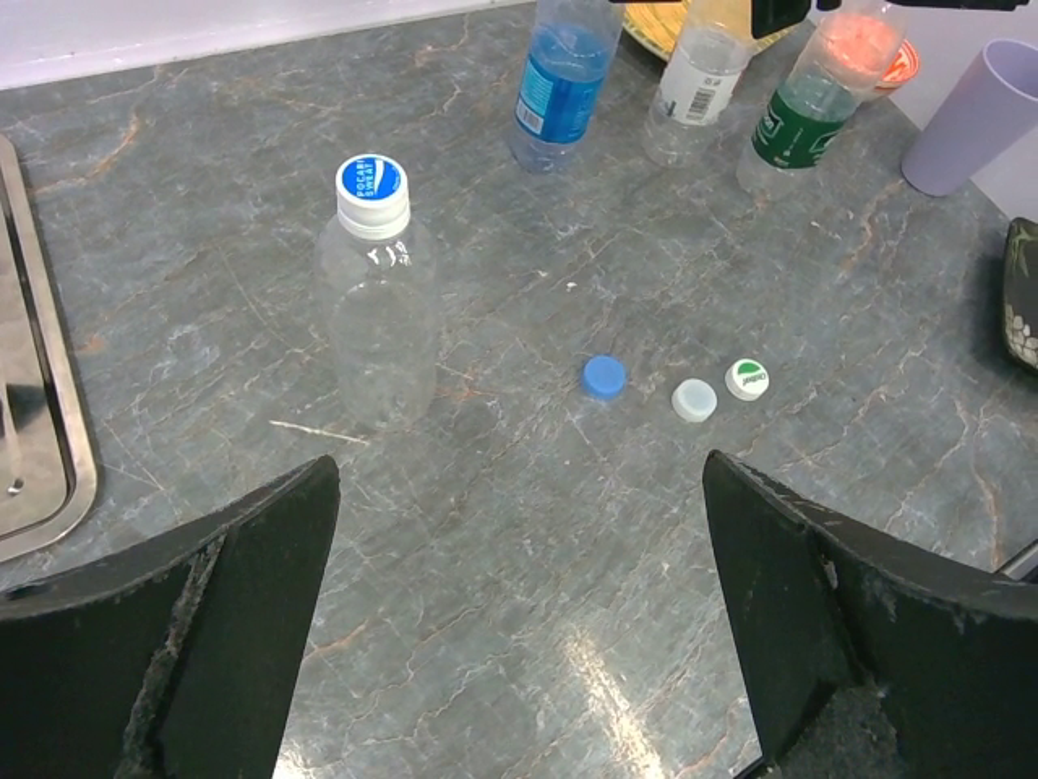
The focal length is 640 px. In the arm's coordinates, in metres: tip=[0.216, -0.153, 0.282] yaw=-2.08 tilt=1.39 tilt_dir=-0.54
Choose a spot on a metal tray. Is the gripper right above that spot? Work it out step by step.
Metal tray: at (49, 471)
Going straight down, the gripper lands at: (451, 637)
Offset right in the image: about -0.253 m
Offset up in the image: about 0.089 m
Image right, in the arm's axes = (cos(yaw), sin(yaw)) = (cos(-2.08), sin(-2.08)) = (-0.487, -0.873)
Image up, in the arm's axes = (-sin(yaw), cos(yaw)) = (0.873, -0.487)
Move = offset right * image right + offset up * image up = -0.253 * (-0.487, -0.873) + 0.089 * (0.873, -0.487) = (0.201, 0.178) m
New position = tip + move = (0.216, -0.153) + (0.201, 0.178) = (0.417, 0.025) m
Length of the move = sqrt(0.201^2 + 0.178^2) = 0.268 m
Lined up (within 0.02 m)? 0.268 >= 0.02, so no
